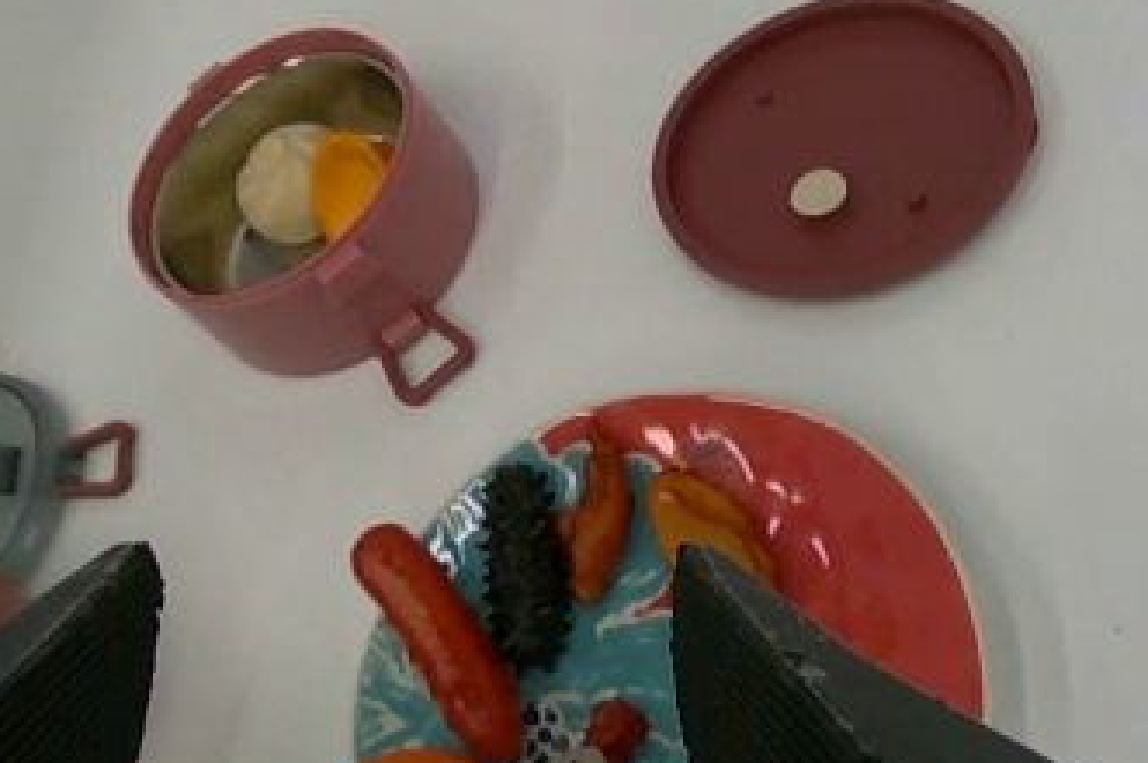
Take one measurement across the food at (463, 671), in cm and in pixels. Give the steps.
Physical size ~ 9.3 cm
Endpoints: (373, 527), (515, 753)
Apparent size = sqrt((515 - 373)**2 + (753 - 527)**2) = 267 px
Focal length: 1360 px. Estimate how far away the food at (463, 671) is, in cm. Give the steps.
Depth = focal length * physical size / apparent size = 1360 * 9.3 / 267 = 47.4 cm
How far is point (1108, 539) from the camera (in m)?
0.42
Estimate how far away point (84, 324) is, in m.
0.70
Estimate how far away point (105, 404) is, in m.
0.66
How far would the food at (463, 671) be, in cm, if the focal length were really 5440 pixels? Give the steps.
Depth = focal length * physical size / apparent size = 5440 * 9.3 / 267 = 189.5 cm
